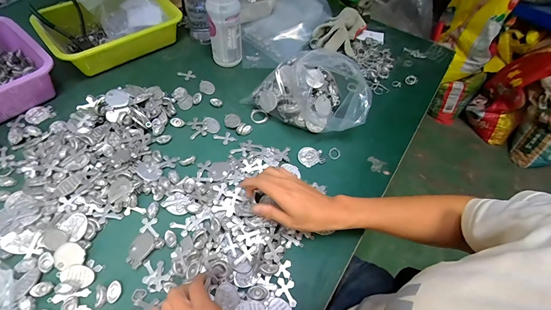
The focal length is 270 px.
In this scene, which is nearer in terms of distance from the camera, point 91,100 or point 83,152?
point 83,152

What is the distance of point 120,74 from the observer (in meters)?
0.600

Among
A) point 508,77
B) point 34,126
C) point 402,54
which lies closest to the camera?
point 34,126

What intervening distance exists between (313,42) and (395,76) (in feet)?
0.730

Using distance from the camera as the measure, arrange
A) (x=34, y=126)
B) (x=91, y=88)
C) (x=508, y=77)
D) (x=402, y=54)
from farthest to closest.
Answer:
1. (x=508, y=77)
2. (x=402, y=54)
3. (x=91, y=88)
4. (x=34, y=126)

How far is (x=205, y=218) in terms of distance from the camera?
16.65 inches

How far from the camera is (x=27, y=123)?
0.497 metres

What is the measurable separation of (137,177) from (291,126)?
291 millimetres

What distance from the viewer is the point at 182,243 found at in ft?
1.310

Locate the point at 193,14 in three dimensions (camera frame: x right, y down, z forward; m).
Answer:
(-0.188, -0.321, 0.621)

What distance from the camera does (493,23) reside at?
1.210 metres

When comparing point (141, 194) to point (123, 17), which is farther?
point (123, 17)

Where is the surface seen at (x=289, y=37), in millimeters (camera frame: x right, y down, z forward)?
(34, -295, 680)

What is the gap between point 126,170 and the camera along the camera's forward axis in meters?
0.437

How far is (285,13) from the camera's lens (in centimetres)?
72.2

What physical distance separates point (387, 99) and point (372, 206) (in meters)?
0.327

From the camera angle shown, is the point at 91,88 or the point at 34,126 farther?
the point at 91,88

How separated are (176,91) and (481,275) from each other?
1.855 ft

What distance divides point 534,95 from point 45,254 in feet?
6.324

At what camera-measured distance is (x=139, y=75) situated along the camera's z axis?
0.602 meters

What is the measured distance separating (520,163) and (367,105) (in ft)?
4.809

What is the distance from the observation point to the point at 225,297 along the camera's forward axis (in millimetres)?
352

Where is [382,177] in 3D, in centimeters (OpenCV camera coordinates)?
(19.5, 4.1, 49.4)
